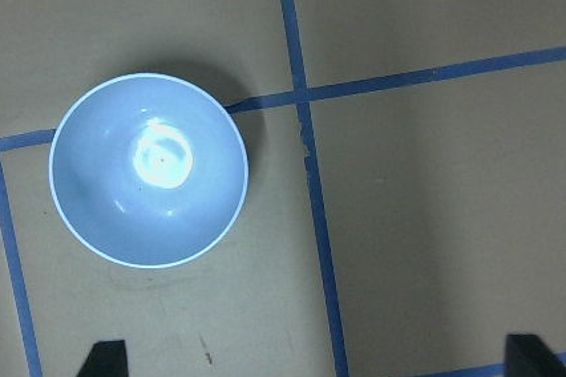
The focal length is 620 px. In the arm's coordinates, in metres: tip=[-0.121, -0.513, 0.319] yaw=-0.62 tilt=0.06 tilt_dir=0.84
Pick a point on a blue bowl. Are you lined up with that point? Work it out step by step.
Blue bowl: at (149, 171)
Where the gripper would land: (281, 179)
Offset right in the image ≈ -0.102 m
Offset up in the image ≈ 0.010 m
Image right, in the arm's axes = (cos(yaw), sin(yaw)) = (cos(-0.62), sin(-0.62)) = (0.814, -0.581)
Image up, in the arm's axes = (-sin(yaw), cos(yaw)) = (0.581, 0.814)
Move = offset right × image right + offset up × image up = -0.102 × (0.814, -0.581) + 0.010 × (0.581, 0.814) = (-0.077, 0.067) m
New position = tip + move = (-0.121, -0.513) + (-0.077, 0.067) = (-0.198, -0.446) m
Length of the move = √((-0.077)² + 0.067²) = 0.102 m
Lined up (within 0.02 m)? 0.102 ≥ 0.02, so no
